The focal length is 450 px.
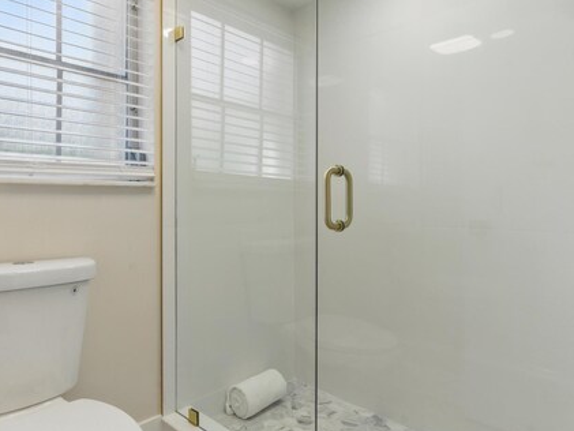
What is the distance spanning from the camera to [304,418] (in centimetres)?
172

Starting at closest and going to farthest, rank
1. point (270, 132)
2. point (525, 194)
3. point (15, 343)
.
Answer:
point (15, 343), point (525, 194), point (270, 132)

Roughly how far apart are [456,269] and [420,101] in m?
0.63

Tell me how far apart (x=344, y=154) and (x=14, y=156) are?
1.18 metres

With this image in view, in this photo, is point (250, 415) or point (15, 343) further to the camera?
point (250, 415)

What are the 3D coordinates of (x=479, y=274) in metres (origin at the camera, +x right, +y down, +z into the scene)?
(0.67, 0.21, 1.63)

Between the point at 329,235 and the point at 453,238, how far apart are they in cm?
47

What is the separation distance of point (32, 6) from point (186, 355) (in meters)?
1.40

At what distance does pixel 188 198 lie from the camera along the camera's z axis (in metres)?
1.81

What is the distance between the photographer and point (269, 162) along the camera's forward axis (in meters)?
1.83

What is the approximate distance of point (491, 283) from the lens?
161 cm

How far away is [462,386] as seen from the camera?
1676 mm

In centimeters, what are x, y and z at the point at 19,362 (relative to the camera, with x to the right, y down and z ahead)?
(-74, 40, 120)

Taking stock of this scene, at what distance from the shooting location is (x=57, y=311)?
128cm

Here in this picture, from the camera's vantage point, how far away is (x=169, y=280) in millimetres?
1801

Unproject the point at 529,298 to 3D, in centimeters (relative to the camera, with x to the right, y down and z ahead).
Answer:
(80, 27, 154)

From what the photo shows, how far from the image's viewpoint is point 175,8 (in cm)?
175

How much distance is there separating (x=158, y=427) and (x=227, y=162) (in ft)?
3.58

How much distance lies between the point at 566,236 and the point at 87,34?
1745 millimetres

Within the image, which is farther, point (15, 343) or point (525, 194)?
point (525, 194)

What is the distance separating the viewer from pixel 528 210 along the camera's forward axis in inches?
60.2

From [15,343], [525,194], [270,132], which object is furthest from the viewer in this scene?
[270,132]
